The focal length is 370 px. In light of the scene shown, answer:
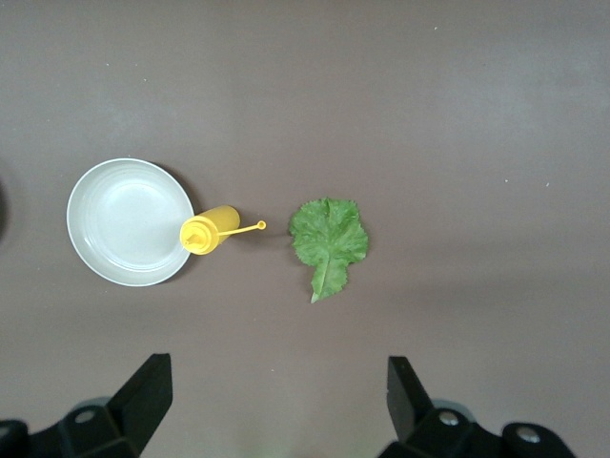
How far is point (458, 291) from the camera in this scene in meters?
0.60

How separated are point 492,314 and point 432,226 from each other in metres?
0.18

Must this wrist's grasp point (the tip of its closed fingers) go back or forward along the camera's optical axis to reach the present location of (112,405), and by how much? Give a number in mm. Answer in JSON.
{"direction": "back", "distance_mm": 50}

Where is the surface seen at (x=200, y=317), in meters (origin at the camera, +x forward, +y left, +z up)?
(0.613, 0.178, -0.144)

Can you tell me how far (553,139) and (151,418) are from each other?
25.09 inches

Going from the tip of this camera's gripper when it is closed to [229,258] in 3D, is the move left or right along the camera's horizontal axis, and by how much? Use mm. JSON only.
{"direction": "left", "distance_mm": 115}

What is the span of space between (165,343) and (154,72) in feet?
1.43

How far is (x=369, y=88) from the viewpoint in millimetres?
545

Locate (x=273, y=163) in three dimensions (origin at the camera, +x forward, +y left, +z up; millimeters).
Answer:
(567, 53, 103)

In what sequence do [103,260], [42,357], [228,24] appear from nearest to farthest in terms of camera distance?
[228,24], [103,260], [42,357]

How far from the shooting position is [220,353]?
0.62 metres

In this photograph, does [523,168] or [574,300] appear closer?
[523,168]

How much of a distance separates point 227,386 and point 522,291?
1.708ft

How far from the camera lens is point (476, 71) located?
538 mm

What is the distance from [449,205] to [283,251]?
0.27 metres

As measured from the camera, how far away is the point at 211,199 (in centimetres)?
57.8

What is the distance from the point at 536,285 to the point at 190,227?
54.4cm

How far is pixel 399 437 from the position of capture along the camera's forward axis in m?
0.13

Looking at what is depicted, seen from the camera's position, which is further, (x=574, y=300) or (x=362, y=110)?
(x=574, y=300)

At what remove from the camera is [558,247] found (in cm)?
58.4

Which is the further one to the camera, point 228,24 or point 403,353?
point 403,353

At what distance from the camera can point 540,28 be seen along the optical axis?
0.53 metres

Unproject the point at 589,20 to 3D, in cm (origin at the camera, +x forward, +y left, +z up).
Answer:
(52.6, -40.4, 30.1)

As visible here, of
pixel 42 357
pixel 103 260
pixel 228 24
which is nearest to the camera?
pixel 228 24

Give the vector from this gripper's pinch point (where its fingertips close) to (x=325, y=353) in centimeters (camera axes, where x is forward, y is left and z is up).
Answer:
(45.8, -4.1, -14.8)

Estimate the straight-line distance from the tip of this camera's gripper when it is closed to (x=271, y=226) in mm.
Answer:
428

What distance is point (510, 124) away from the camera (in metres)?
0.55
